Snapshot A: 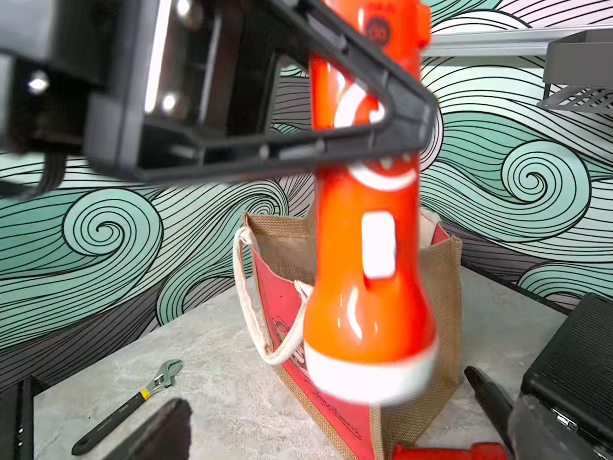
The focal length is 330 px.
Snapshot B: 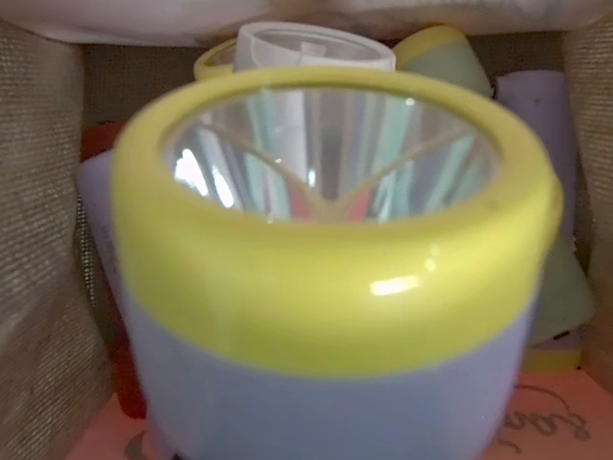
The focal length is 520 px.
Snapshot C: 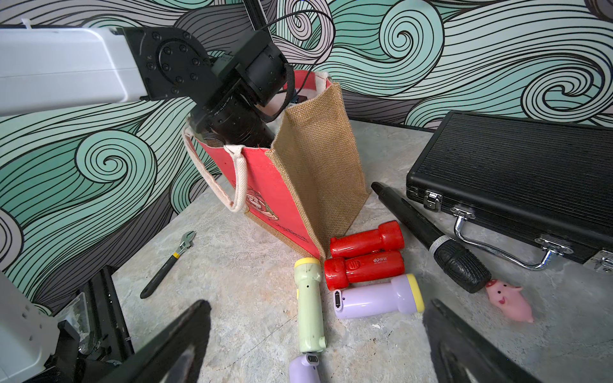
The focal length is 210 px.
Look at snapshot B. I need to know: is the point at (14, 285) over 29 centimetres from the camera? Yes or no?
No.
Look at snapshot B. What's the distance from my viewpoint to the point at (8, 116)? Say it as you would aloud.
Seventeen centimetres.
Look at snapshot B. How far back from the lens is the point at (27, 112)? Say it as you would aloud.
Eighteen centimetres.
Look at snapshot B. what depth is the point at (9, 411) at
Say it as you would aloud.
Sixteen centimetres.
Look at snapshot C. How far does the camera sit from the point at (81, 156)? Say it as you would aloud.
Forty-seven centimetres.
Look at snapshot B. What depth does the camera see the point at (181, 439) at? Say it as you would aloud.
Seven centimetres.
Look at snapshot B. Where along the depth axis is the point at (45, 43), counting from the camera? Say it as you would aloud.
Twenty centimetres.
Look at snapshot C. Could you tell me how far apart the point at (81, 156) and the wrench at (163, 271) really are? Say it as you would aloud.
Thirty centimetres.
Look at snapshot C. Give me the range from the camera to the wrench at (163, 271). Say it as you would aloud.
Forty-eight centimetres.
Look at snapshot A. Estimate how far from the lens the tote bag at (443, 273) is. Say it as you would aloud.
Thirty-five centimetres.
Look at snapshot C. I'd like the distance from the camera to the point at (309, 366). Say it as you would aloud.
Twenty-nine centimetres.
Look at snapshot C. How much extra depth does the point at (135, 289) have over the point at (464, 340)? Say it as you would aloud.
Forty-one centimetres.
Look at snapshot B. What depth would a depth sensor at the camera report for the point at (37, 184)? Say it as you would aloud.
Eighteen centimetres.
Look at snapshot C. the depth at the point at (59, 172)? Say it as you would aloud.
Forty-six centimetres.
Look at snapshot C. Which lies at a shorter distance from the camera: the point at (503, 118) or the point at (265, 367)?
The point at (265, 367).
